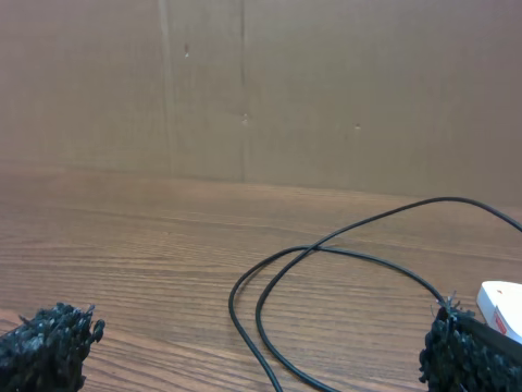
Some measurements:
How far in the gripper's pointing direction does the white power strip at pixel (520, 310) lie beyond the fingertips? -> about 152 millimetres
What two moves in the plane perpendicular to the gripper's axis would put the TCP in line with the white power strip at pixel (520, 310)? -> right: 212 millimetres / down: 135 millimetres
